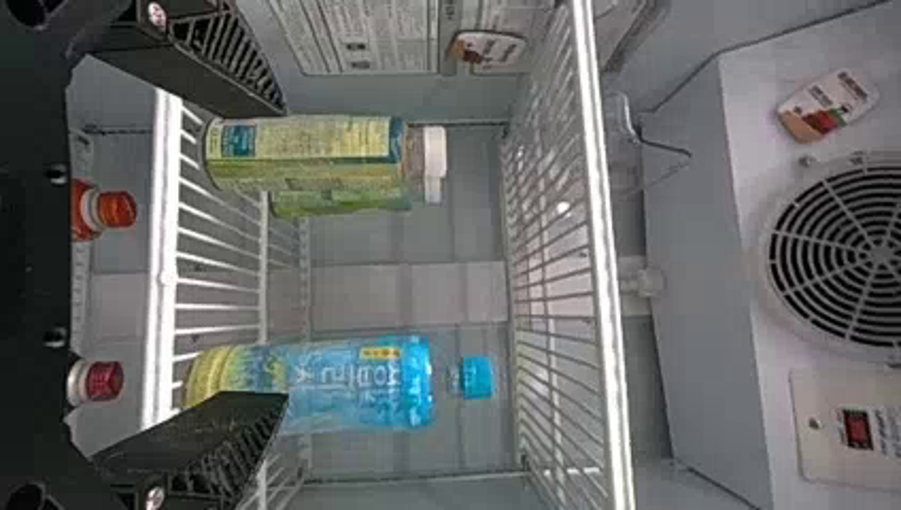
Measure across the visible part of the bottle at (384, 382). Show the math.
True size ≈ 20.7 cm
Edges: (185, 388), (493, 380)
Size in the image = √((493 - 185)² + (388 - 380)²) = 308 px
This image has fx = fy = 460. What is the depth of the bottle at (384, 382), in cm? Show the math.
Depth = focal length · true size / size in the image = 460 · 20.7 / 308 = 30.9 cm
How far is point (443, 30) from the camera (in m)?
0.428
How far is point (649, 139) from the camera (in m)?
0.639
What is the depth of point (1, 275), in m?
0.075
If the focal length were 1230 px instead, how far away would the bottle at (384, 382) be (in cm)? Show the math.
Depth = focal length · true size / size in the image = 1230 · 20.7 / 308 = 82.7 cm
